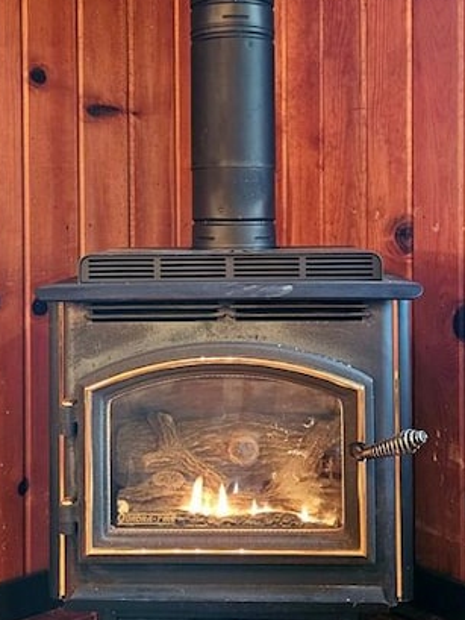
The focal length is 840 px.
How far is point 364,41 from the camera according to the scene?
6.09 feet

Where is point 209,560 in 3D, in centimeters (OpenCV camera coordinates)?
(-4, 39, 137)

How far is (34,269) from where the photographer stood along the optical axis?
6.08 feet

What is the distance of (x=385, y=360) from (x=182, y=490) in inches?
15.5

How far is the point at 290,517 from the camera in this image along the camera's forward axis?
1403mm

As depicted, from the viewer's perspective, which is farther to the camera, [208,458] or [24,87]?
[24,87]

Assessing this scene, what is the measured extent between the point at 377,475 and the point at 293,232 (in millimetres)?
836

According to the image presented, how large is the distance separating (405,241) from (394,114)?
0.28 metres

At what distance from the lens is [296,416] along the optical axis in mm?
1392

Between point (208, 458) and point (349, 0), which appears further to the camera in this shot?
point (349, 0)

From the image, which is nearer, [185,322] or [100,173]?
[185,322]

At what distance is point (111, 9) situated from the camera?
1.93m

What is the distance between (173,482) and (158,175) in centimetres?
88

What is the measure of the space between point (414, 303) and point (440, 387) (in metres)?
0.18

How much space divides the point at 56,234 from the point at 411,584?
1033mm

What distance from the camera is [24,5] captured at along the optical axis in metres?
1.79

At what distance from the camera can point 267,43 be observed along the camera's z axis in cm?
158

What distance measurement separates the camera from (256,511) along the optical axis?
1409mm

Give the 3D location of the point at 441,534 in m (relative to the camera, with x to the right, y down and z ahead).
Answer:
(0.44, 0.47, 1.84)

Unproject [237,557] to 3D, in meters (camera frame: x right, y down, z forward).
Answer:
(0.01, 0.38, 1.37)

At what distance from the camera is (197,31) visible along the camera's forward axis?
5.17 feet
